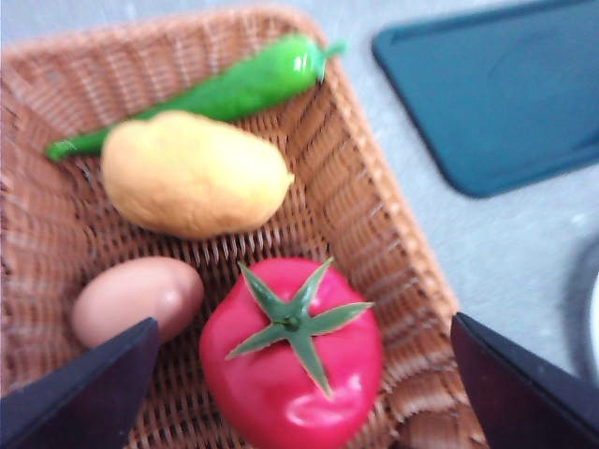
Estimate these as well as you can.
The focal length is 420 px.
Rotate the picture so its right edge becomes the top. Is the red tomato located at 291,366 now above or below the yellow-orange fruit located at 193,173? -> above
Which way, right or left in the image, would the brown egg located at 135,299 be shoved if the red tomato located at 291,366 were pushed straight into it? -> left
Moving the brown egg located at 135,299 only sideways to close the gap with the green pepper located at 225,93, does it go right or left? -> right
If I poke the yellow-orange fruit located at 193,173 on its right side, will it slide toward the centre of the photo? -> no
